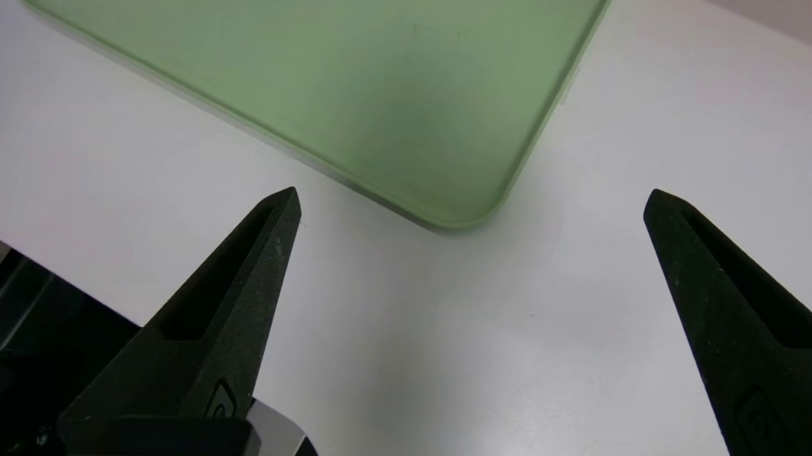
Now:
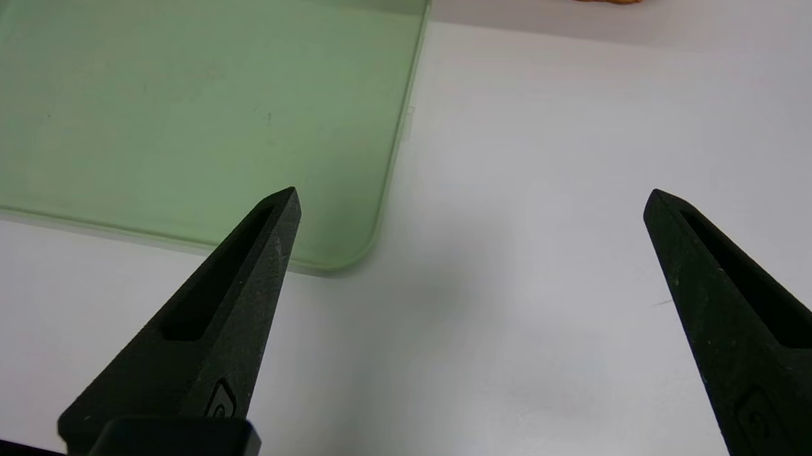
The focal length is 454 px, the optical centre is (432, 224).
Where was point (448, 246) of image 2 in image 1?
[574, 242]
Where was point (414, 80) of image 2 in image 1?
[590, 37]
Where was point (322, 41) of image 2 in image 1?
out of view
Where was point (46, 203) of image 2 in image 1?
[158, 60]
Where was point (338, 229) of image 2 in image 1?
[461, 185]
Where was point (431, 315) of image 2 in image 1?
[535, 311]
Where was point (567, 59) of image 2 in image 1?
[780, 64]
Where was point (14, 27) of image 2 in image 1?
out of view
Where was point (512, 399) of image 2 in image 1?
[595, 426]
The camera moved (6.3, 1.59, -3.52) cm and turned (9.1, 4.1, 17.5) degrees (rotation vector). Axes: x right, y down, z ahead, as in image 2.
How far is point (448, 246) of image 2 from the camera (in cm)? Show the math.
Match in image 1: (574, 242)
Lens distortion: small
With the camera's turn undone = (574, 242) rotated by (-9.1, -4.1, -17.5) degrees = (551, 274)
Disparity in x = 551 - 448 = 103 px
Pixels from centre = 551 - 432 = 119 px
Depth = (focal length · move right - pixels from centre · move ahead) / disparity = (454 · 6.3 - 119 · (-3.52)) / 103 = (2860.2 - (-418.88)) / 103 = 3279.08 / 103 = 31.8 cm
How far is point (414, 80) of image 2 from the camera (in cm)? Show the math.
Match in image 1: (590, 37)
Lens distortion: small
With the camera's turn undone = (590, 37) rotated by (-9.1, -4.1, -17.5) degrees = (499, 88)
Disparity in x = 499 - 414 = 85 px
Pixels from centre = 499 - 432 = 67 px
Depth = (focal length · move right - pixels from centre · move ahead) / disparity = (454 · 6.3 - 67 · (-3.52)) / 85 = (2860.2 - (-235.84)) / 85 = 3096.04 / 85 = 36.4 cm
